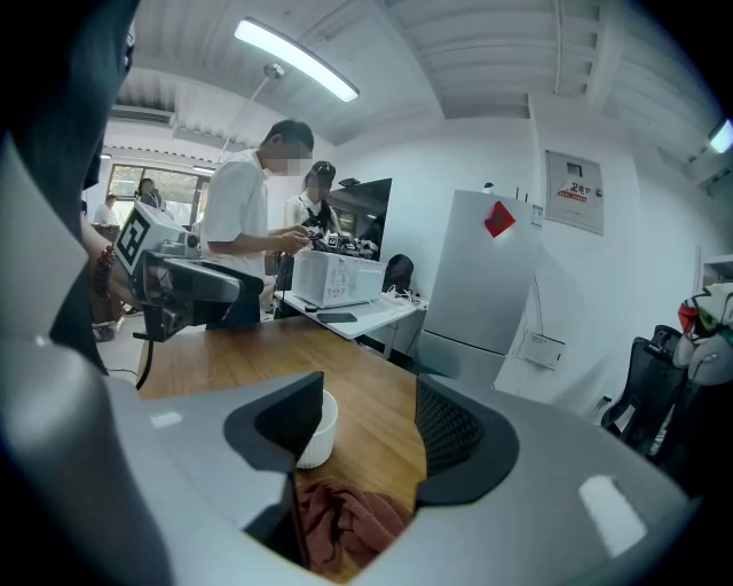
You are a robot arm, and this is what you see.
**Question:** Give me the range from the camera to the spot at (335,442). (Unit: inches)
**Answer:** ~8.9 inches

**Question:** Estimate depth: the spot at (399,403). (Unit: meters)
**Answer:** ~0.340 meters

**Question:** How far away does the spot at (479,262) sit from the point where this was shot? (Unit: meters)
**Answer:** ~0.813 meters

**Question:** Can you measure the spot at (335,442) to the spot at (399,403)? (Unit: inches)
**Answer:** ~6.6 inches

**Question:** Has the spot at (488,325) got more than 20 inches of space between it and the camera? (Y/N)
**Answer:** Y

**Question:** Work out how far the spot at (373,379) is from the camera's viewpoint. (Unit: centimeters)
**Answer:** ~41.3 centimeters

